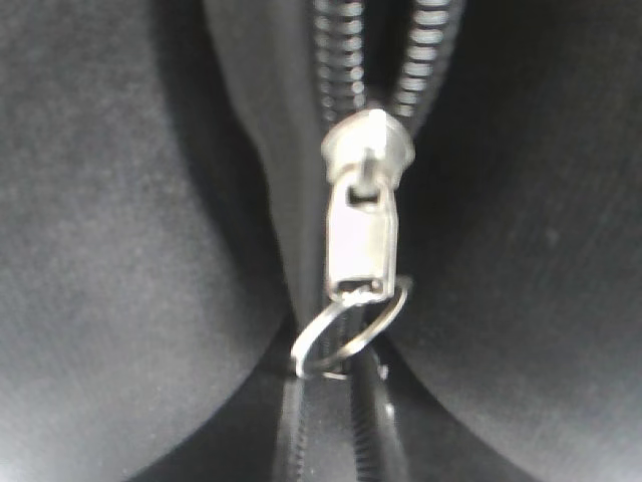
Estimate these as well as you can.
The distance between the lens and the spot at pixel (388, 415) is 7.8 cm.
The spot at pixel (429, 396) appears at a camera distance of 8.4 cm.
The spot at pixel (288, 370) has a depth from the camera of 9.2 cm.
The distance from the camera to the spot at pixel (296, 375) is 9.3 cm.
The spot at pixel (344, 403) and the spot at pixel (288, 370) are 4.0 cm apart.
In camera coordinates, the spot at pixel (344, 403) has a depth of 12.6 cm.
